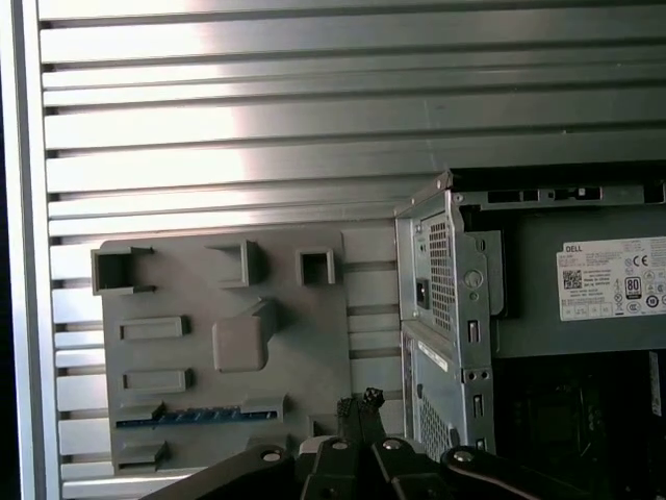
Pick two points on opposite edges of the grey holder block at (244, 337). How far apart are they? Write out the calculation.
Physical size: about 3.3 cm
Opposite edges: (244, 311), (244, 371)
Size in pixels = 371 - 311 = 60 px
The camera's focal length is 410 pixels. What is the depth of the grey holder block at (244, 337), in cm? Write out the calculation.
Distance from the camera = focal length * physical size / size in pixels = 410 * 3.3 / 60 = 22.6 cm
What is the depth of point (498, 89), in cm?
38.3
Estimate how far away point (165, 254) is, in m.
0.370
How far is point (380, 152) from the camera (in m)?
0.380
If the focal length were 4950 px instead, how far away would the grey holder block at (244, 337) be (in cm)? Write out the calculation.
Distance from the camera = focal length * physical size / size in pixels = 4950 * 3.3 / 60 = 272.2 cm
